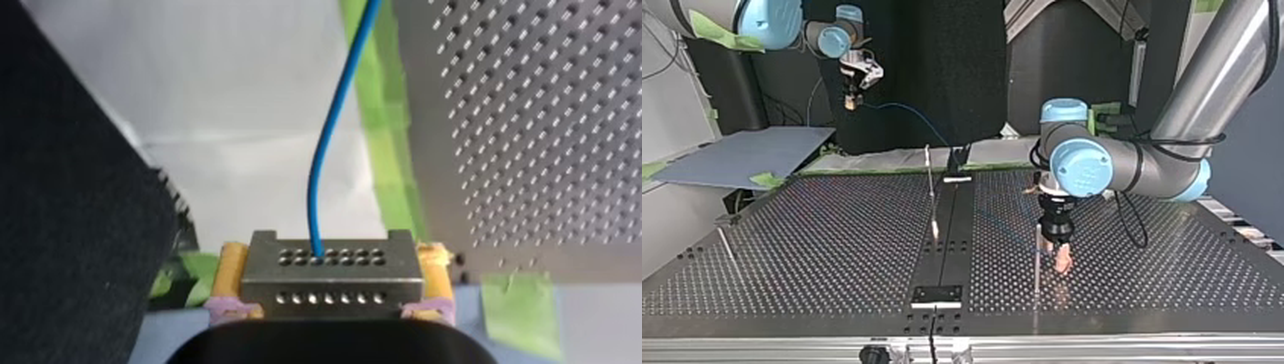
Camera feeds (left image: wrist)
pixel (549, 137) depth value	423 mm
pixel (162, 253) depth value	618 mm
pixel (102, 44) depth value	500 mm
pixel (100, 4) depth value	465 mm
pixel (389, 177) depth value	494 mm
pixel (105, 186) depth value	570 mm
